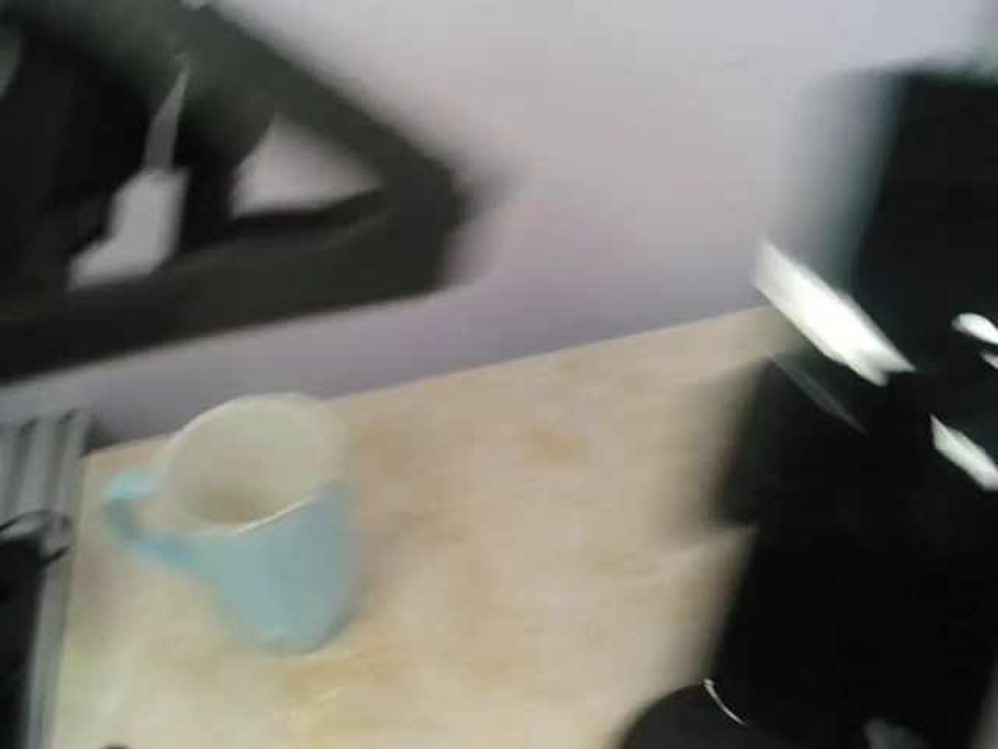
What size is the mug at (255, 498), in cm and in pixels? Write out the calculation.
True span ≈ 10.8 cm
Endpoints: (172, 438), (356, 572)
Apparent span = √((356 - 172)² + (572 - 438)²) = 228 px
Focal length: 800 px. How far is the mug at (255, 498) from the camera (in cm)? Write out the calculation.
Depth = focal length × true span / apparent span = 800 × 10.8 / 228 = 37.9 cm
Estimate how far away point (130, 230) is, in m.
0.475
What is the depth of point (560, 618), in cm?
39.6
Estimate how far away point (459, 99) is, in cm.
48.3
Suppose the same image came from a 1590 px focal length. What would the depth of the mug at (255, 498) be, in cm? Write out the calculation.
Depth = focal length × true span / apparent span = 1590 × 10.8 / 228 = 75.3 cm
